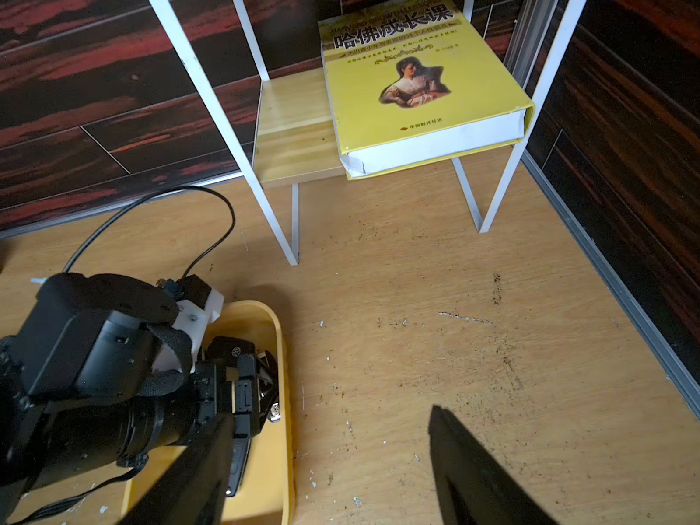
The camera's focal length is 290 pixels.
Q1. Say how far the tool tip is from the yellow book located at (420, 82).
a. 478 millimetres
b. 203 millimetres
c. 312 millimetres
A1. c. 312 millimetres

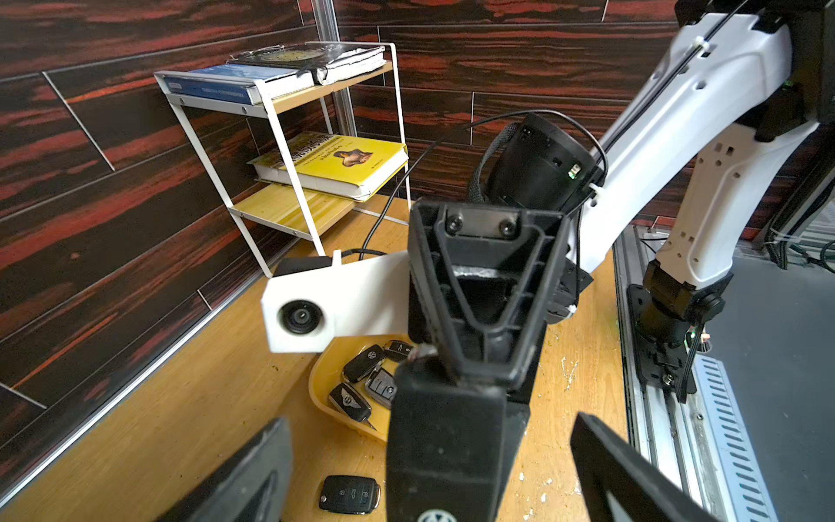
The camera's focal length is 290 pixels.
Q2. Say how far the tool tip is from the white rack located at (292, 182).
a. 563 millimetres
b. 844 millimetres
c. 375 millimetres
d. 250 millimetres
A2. c. 375 millimetres

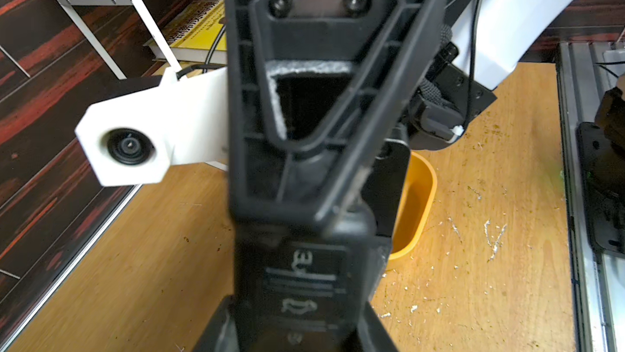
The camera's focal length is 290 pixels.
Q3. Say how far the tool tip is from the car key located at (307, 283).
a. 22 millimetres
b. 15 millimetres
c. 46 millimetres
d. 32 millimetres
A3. d. 32 millimetres

